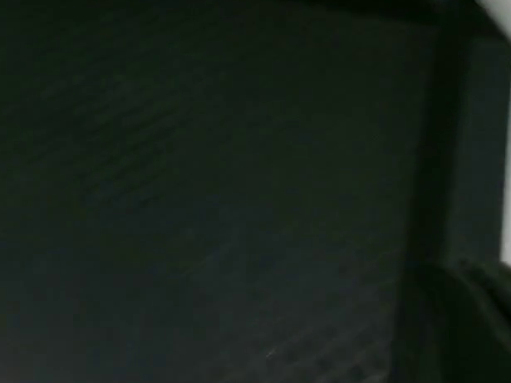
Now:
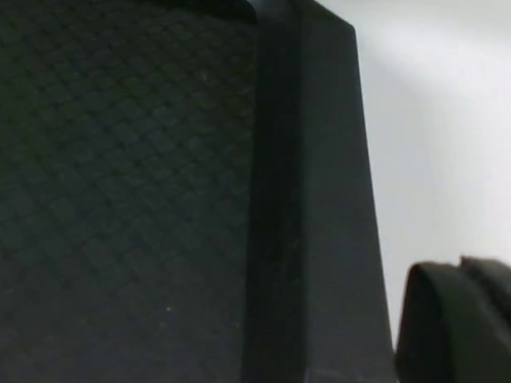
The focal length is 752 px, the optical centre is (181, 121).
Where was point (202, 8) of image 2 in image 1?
[387, 12]
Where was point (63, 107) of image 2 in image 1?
[273, 120]
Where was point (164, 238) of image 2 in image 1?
[348, 231]
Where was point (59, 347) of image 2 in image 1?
[275, 311]
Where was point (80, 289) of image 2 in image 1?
[288, 270]
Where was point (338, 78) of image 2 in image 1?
[495, 102]
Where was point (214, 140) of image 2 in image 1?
[391, 145]
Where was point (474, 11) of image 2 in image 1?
out of view
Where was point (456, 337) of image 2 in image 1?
on the gripper
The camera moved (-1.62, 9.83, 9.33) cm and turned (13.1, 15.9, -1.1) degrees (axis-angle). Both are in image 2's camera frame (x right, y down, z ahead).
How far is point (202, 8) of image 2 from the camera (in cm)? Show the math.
In image 1: (387, 12)
Lens distortion: small
Corrected for the turn = (387, 12) rotated by (-13.1, -15.9, 1.1) degrees = (172, 189)
Disparity in y = 189 - 8 = 181 px
Pixels from centre = 189 - 121 = 68 px
Depth = (focal length · move down - pixels from centre · move ahead) / disparity = (752 · 9.83 - 68 · 9.33) / 181 = (7392.16 - 634.44) / 181 = 6757.72 / 181 = 37.3 cm
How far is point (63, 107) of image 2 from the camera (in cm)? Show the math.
In image 1: (273, 120)
Lens distortion: small
Corrected for the turn = (273, 120) rotated by (-13.1, -15.9, 1.1) degrees = (60, 296)
Disparity in y = 296 - 107 = 189 px
Pixels from centre = 296 - 121 = 175 px
Depth = (focal length · move down - pixels from centre · move ahead) / disparity = (752 · 9.83 - 175 · 9.33) / 189 = (7392.16 - 1632.75) / 189 = 5759.41 / 189 = 30.5 cm
